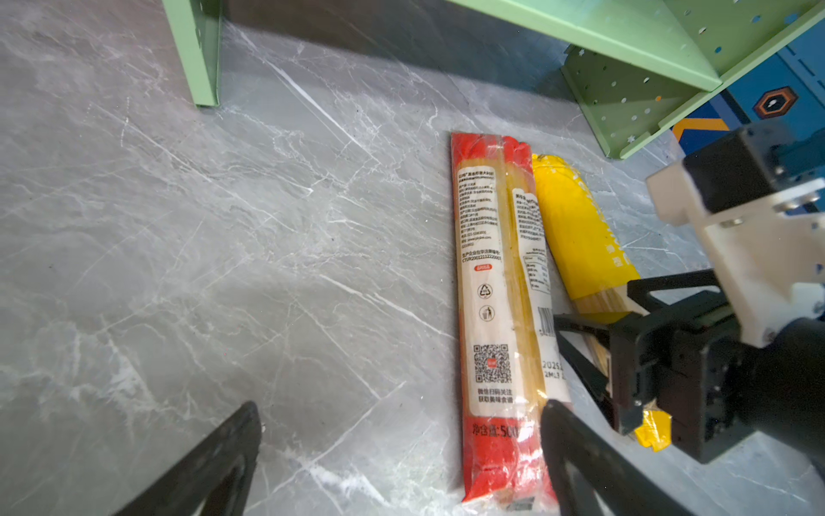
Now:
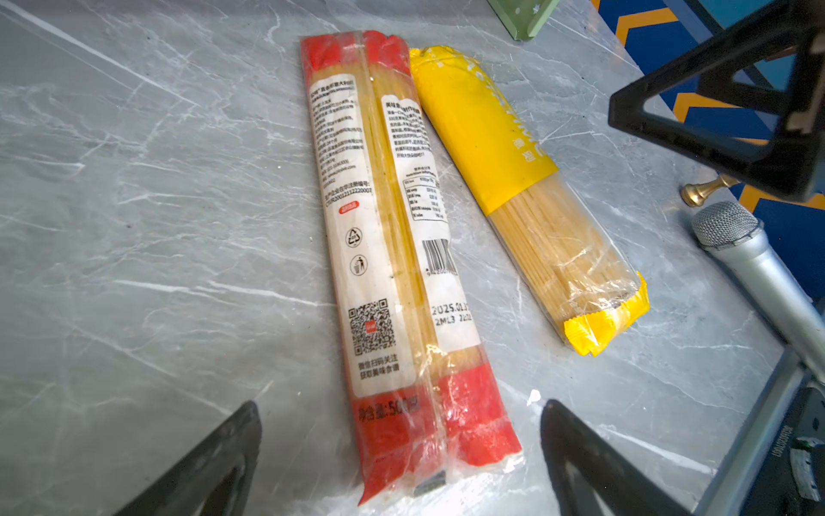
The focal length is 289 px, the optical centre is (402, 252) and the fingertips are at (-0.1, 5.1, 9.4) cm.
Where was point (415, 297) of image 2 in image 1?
[529, 350]
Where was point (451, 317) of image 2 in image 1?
[554, 373]
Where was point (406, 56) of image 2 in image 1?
[530, 160]
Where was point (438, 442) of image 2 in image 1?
[536, 471]
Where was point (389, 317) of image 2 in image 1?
[508, 360]
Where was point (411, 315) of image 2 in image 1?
[526, 363]
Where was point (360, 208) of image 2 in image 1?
[492, 270]
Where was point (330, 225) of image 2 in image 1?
[465, 277]
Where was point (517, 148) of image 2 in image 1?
[608, 252]
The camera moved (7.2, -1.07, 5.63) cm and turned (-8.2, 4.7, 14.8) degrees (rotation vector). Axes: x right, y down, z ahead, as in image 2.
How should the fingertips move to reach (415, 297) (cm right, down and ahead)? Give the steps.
Same point in image 1: (529, 350)
Lens distortion: small
With the camera's turn undone = (529, 350) rotated by (8.2, -4.7, -14.8) degrees = (513, 274)
Disparity in x = 513 - 415 = 98 px
Pixels from centre = 513 - 402 = 111 px
Depth = (focal length * move right - pixels from centre * move ahead) / disparity = (289 * 7.2 - 111 * 5.63) / 98 = (2080.8 - 624.93) / 98 = 1455.87 / 98 = 14.9 cm
Right of the camera = (x - centre x) * depth / focal length = (415 - 402) * 14.9 / 289 = 0.7 cm
Down from the camera = (y - centre y) * depth / focal length = (297 - 252) * 14.9 / 289 = 2.3 cm
Offset = (right, down, depth) - fingertips = (0.7, 2.3, 14.9) - (-0.1, 5.1, 9.4) = (0.8, -2.8, 5.5) cm
Between the fingers? no
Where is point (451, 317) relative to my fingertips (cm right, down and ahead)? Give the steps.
Same point in image 1: (554, 373)
Lens distortion: small
With the camera's turn undone = (554, 373) rotated by (8.2, -4.7, -14.8) degrees = (539, 288)
Disparity in x = 539 - 451 = 88 px
Pixels from centre = 539 - 402 = 137 px
Depth = (focal length * move right - pixels from centre * move ahead) / disparity = (289 * 7.2 - 137 * 5.63) / 88 = (2080.8 - 771.31) / 88 = 1309.49 / 88 = 14.9 cm
Right of the camera ≈ 2.6 cm
Down from the camera ≈ 3.1 cm
Offset = (right, down, depth) - fingertips = (2.6, 3.1, 14.9) - (-0.1, 5.1, 9.4) = (2.7, -2.0, 5.5) cm
Between the fingers? no
